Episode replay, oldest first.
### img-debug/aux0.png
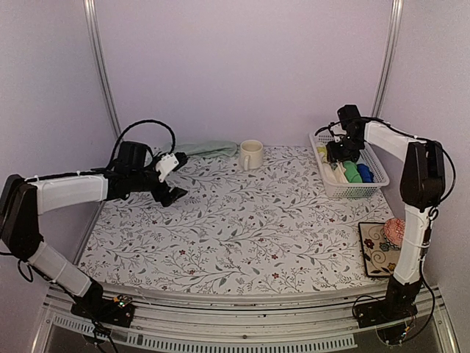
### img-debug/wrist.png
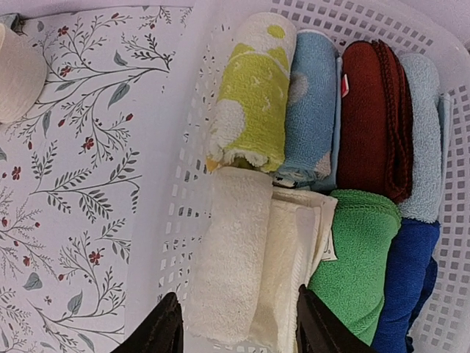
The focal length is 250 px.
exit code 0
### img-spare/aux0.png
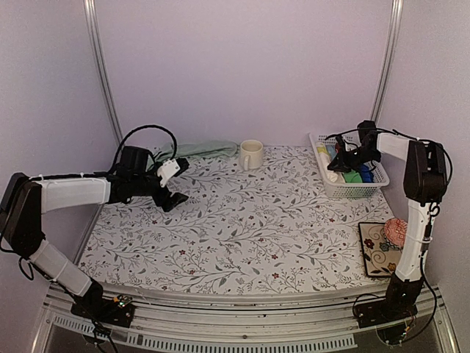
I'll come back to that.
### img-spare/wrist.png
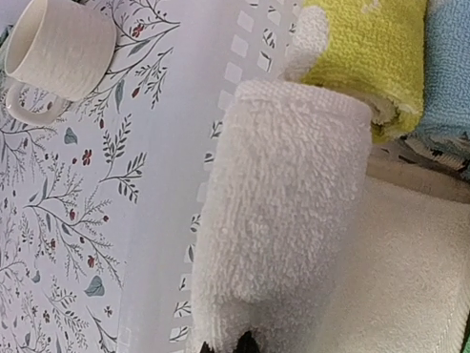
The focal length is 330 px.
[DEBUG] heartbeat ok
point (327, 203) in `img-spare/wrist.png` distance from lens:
8.0 cm
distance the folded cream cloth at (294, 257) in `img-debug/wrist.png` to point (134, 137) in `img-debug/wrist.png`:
17.8 cm
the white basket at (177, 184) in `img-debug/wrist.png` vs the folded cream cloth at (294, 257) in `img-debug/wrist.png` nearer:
the white basket
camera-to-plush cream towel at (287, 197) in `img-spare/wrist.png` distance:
7.9 cm
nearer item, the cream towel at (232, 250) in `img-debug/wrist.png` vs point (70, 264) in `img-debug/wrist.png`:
the cream towel at (232, 250) in `img-debug/wrist.png`
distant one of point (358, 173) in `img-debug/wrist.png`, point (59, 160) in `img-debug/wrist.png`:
point (59, 160) in `img-debug/wrist.png`
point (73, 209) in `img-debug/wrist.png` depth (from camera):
21.2 cm
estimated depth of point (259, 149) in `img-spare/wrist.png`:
8.0 cm
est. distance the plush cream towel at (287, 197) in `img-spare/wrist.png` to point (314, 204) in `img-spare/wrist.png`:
0.7 cm
